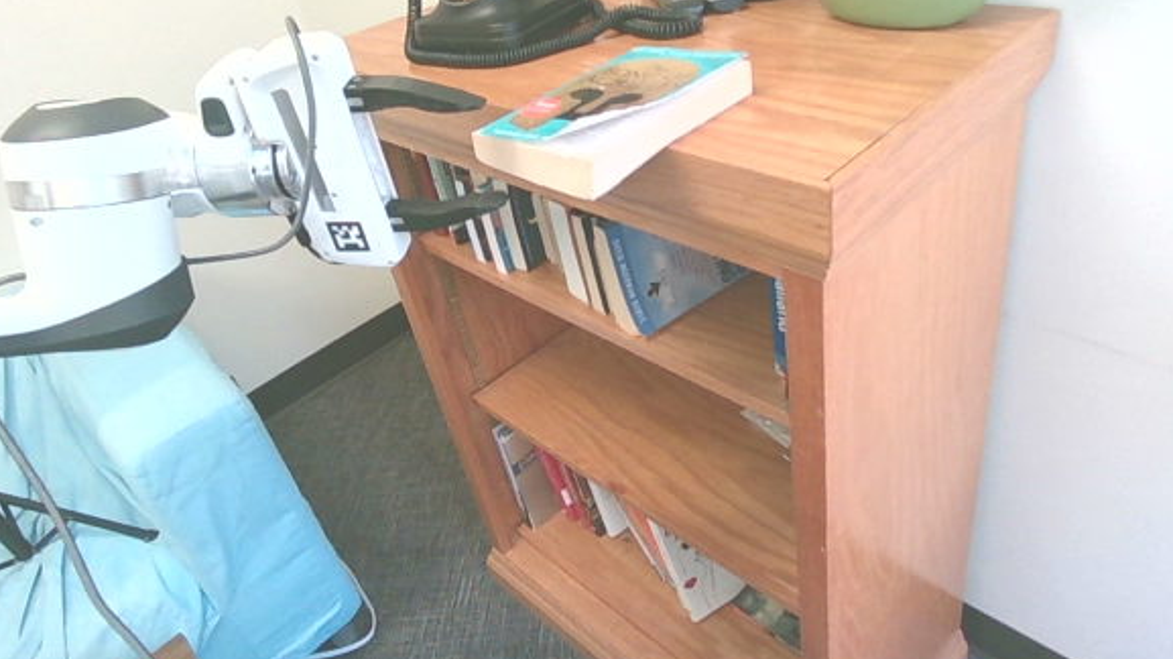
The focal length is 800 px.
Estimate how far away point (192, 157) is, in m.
0.608
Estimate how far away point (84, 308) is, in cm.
54.5
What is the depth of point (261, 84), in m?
0.571
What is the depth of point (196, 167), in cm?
61.2
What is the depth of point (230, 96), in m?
0.575
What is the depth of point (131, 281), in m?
0.557
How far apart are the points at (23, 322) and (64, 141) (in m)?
0.123
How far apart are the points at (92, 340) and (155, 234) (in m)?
0.083
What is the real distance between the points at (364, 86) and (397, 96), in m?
0.028
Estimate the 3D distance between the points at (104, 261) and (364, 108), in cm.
20.3
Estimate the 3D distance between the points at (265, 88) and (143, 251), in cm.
14.3
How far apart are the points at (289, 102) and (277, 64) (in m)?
0.033
